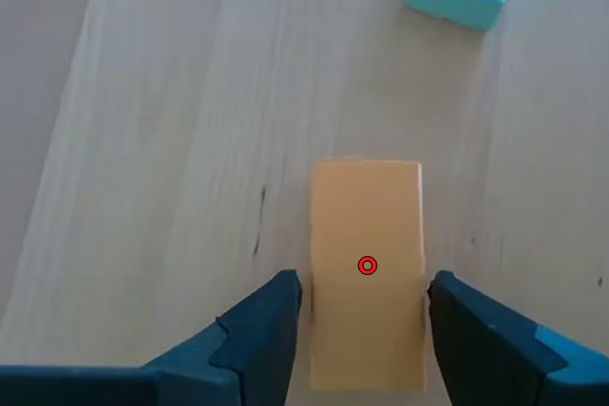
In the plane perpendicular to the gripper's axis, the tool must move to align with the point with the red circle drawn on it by 0.001m to the right and 0.009m up.
